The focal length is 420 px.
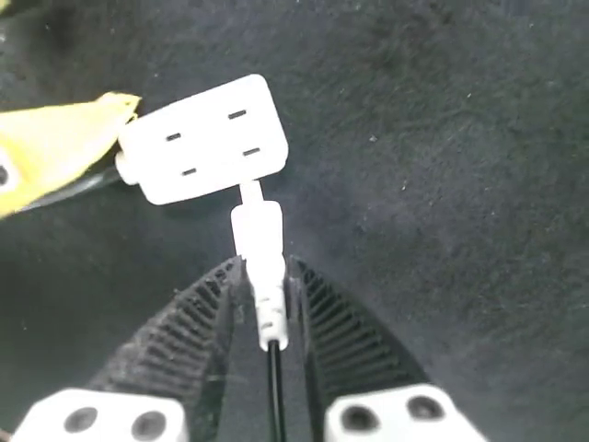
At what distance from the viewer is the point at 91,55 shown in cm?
14.1

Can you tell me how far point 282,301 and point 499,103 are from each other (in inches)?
3.90

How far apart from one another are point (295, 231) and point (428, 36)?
0.267 feet

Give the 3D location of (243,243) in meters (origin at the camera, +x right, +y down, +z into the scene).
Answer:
(-0.015, 0.009, 0.134)

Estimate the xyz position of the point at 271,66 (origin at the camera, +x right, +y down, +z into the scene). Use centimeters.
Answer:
(-0.6, -5.0, 14.1)

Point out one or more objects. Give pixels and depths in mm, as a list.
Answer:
- white outlet block [204, 138]: 137 mm

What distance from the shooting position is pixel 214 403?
0.307 ft

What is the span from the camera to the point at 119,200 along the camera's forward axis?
160 millimetres

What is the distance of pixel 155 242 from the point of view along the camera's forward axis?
0.543 feet

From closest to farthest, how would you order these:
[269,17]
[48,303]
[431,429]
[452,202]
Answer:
[431,429], [269,17], [452,202], [48,303]

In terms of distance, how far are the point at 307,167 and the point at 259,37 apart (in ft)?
0.15

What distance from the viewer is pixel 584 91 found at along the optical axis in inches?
5.55

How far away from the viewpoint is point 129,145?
13.8 cm

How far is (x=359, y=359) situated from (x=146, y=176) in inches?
3.64

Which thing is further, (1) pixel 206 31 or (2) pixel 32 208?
(2) pixel 32 208

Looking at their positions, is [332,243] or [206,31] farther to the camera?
[332,243]

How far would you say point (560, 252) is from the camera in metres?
0.16

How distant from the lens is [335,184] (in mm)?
155
